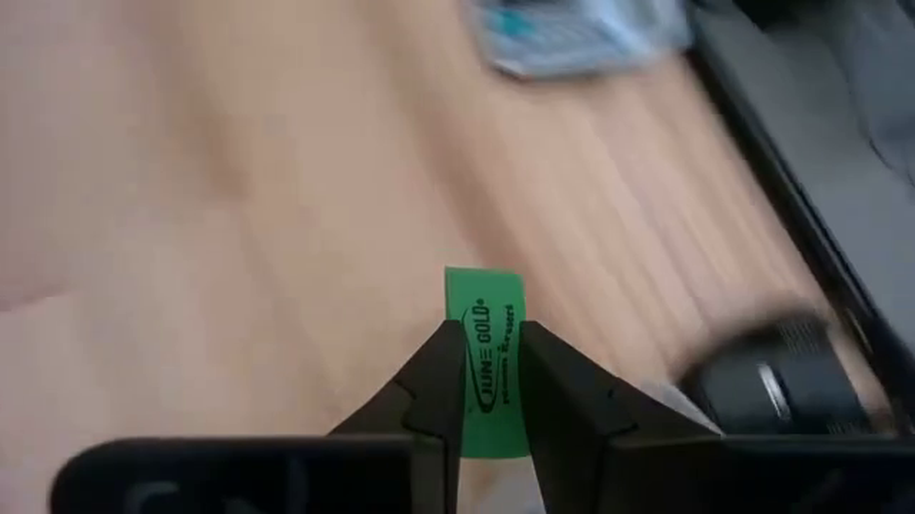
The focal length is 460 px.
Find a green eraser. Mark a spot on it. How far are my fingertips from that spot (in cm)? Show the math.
Where the fingertips would meet: at (500, 340), depth ≈ 10.9 cm
Green eraser: at (483, 291), depth ≈ 11.3 cm
Ahead = object depth - fingertip depth = 11.3 - 10.9 = 0.4 cm
Right of the fingertips ≈ -0.4 cm
Down from the fingertips ≈ -1.1 cm
Straight-line distance = √(ahead² + right² + down²) = √(0.4² + (-0.4)² + (-1.1)²) = 1.2 cm
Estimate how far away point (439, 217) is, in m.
0.291
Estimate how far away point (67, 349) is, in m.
0.210
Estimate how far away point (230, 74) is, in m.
0.275
